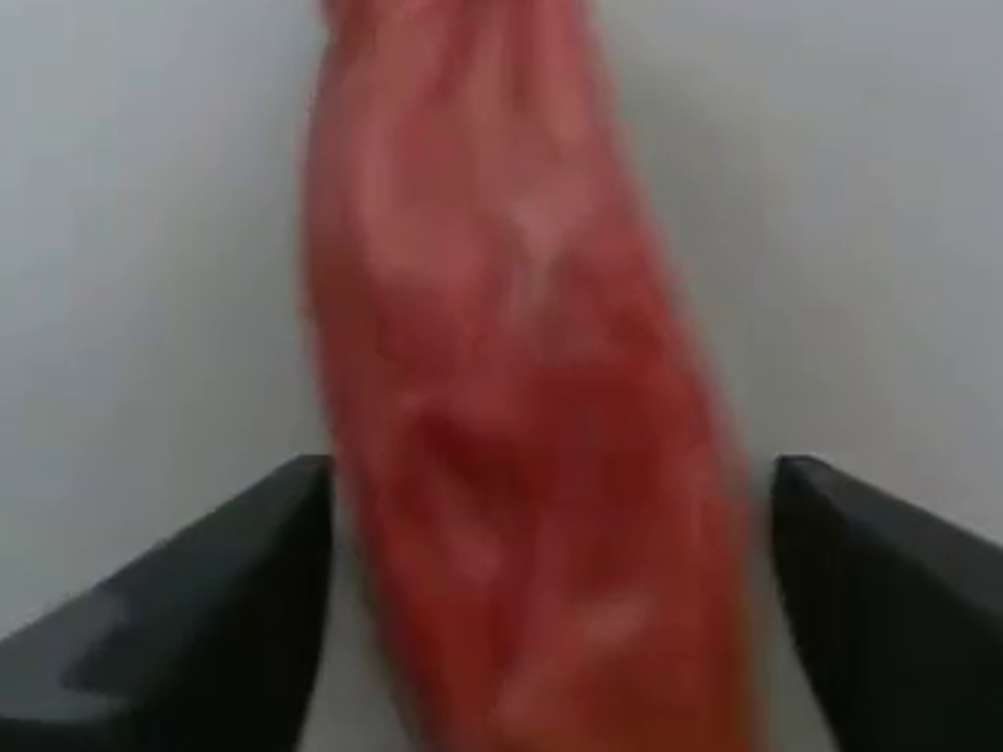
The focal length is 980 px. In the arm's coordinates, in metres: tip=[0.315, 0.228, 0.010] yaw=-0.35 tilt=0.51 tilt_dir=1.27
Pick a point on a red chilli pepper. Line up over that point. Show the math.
Red chilli pepper: at (513, 380)
Spot straight below the gripper: (557, 498)
Gap right in the picture ≈ -0.006 m
Gap up in the picture ≈ 0.010 m
Picture right, in the arm's axes = (cos(yaw), sin(yaw)) = (cos(-0.35), sin(-0.35)) = (0.939, -0.343)
Picture up, in the arm's axes = (-sin(yaw), cos(yaw)) = (0.343, 0.939)
Move = gap right × picture right + gap up × picture up = -0.006 × (0.939, -0.343) + 0.010 × (0.343, 0.939) = (-0.002, 0.011) m
New position = tip + move = (0.315, 0.228) + (-0.002, 0.011) = (0.313, 0.239) m
Distance to move = √((-0.002)² + 0.011²) = 0.011 m
Lined up to begin with (within 0.02 m)? 0.011 < 0.02, so yes
